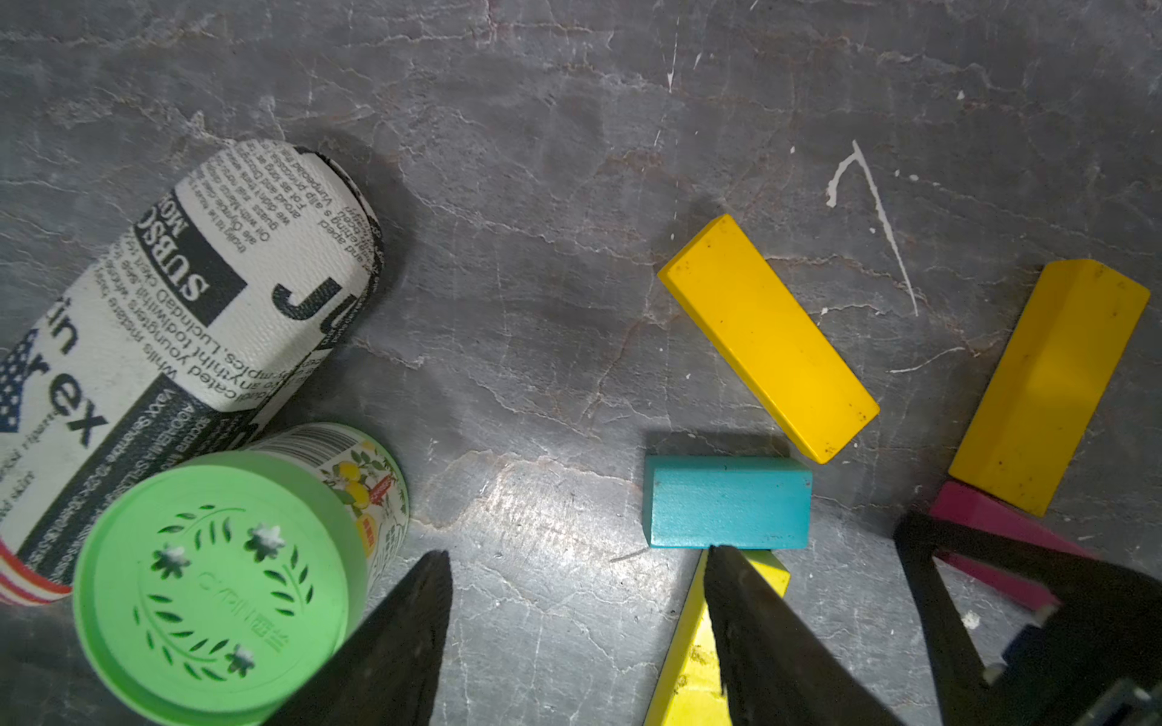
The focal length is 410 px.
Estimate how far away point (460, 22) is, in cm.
14.8
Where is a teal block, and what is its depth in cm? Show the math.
Pixel: (712, 500)
Opposite edges: (642, 501), (810, 504)
Size in the image = √((810 - 642)² + (504 - 501)²) = 168 px
Physical size ≈ 6.3 cm
Distance = focal length · physical size / size in the image = 410 · 6.3 / 168 = 15.4 cm
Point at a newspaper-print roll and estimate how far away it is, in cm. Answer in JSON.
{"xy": [163, 359], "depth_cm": 11.3}
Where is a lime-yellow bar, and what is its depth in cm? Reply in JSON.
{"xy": [687, 702], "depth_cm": 15.6}
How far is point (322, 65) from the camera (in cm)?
14.7
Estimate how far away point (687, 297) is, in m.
0.146
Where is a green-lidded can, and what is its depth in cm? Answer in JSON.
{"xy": [232, 561], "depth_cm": 10.6}
